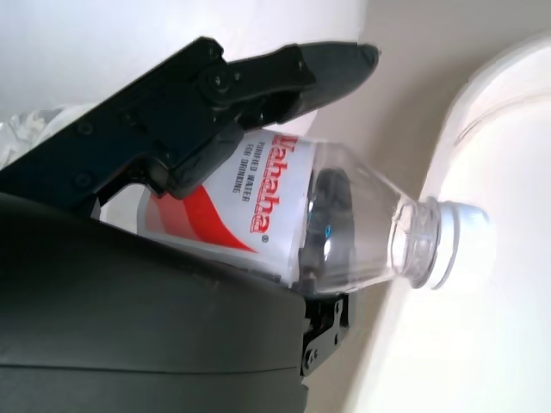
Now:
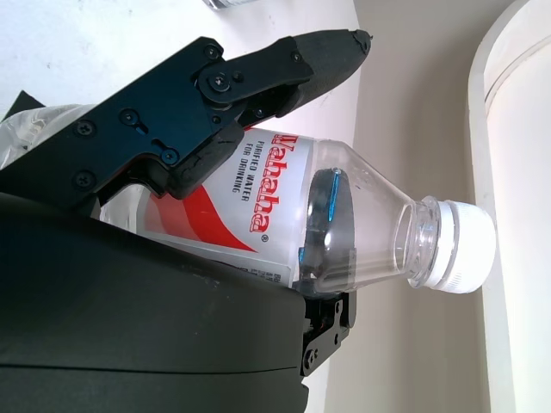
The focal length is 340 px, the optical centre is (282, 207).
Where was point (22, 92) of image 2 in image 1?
out of view
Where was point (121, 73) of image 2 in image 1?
out of view
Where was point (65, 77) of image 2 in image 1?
out of view
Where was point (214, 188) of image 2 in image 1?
moved
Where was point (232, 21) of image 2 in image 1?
out of view
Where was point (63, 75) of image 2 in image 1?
out of view
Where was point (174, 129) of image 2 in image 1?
moved
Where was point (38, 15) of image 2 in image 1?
out of view
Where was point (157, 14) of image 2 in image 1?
out of view
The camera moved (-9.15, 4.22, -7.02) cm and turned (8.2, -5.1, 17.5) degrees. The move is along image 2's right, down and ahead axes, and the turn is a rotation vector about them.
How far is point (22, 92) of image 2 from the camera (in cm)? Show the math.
Match in image 1: out of view, so can't triangulate
Depth by eye ~ 16.4 cm
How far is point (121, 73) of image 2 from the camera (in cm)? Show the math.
Match in image 1: out of view, so can't triangulate
Depth by eye ~ 21.3 cm
